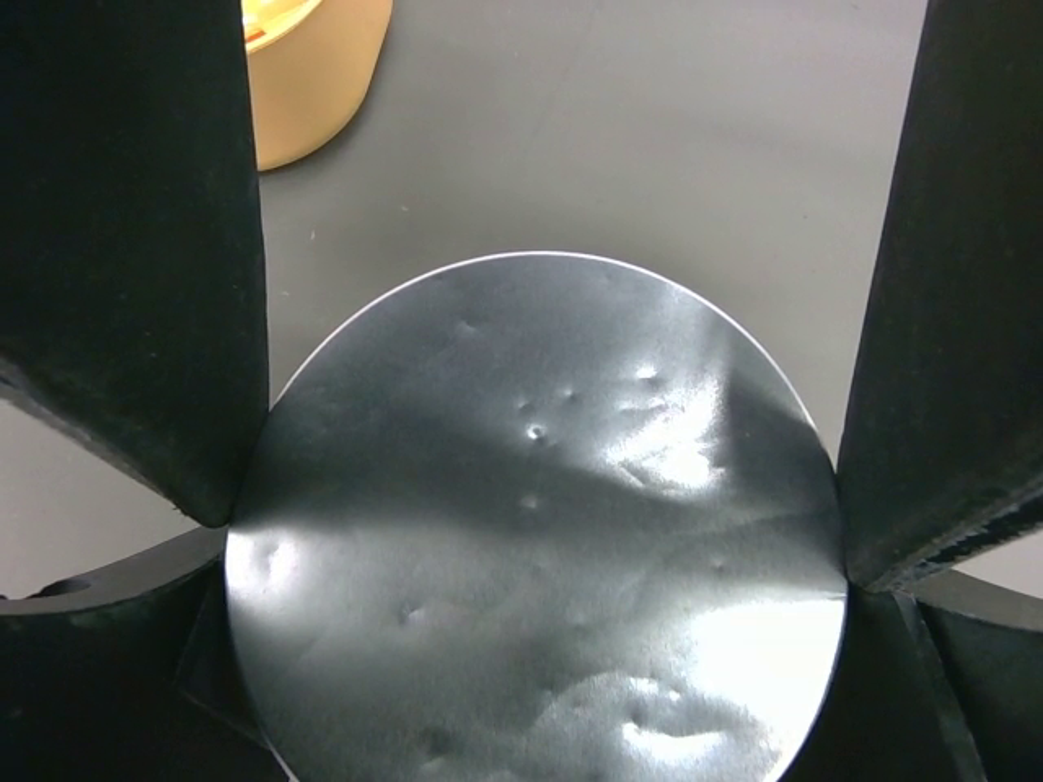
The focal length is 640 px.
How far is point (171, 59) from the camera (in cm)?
6.5
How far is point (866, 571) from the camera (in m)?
0.072
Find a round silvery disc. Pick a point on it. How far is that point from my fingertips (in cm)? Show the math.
Where the fingertips would meet: pixel (533, 474), depth: about 14.9 cm
Round silvery disc: pixel (533, 538), depth: about 8.2 cm
Ahead = object depth - fingertip depth = 8.2 - 14.9 = -6.7 cm
Right of the fingertips: about 0.0 cm
Down from the fingertips: about 0.0 cm
Straight-line distance = sqrt(ahead^2 + right^2 + down^2) = sqrt((-6.7)^2 + 0.0^2 + 0.0^2) = 6.7 cm
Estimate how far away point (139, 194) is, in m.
0.062
